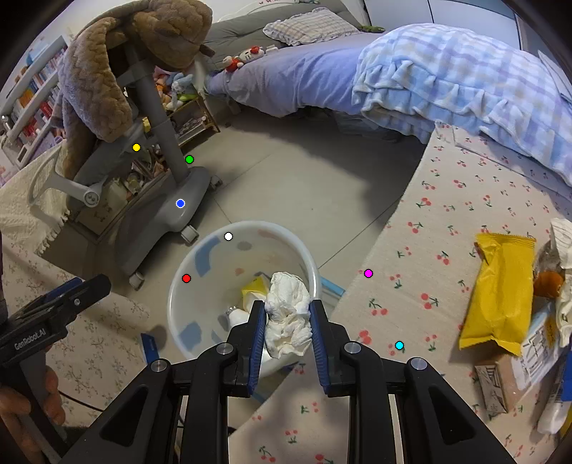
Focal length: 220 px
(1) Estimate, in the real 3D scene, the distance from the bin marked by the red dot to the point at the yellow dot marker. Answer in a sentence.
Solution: Measured in 3D, the distance from the bin marked by the red dot to the point at the yellow dot marker is 651mm.
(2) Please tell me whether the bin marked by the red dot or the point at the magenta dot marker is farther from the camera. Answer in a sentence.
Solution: Of the bin marked by the red dot and the point at the magenta dot marker, the one farther from the camera is the bin marked by the red dot.
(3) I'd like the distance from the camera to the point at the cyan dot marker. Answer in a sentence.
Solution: The point at the cyan dot marker lies at roughly 145mm from the camera.
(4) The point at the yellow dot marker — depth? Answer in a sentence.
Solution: The distance from the camera to the point at the yellow dot marker is 581mm.
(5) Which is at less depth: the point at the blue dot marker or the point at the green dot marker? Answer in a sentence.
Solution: Between the point at the green dot marker and the point at the blue dot marker, the nearer to the camera turns out to be the point at the blue dot marker.
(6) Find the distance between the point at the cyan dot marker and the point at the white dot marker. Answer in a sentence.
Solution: As the crow flies, the point at the cyan dot marker to the point at the white dot marker is 234mm.
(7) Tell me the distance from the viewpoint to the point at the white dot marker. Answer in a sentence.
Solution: Along the camera's viewing axis, the point at the white dot marker is 282mm out.
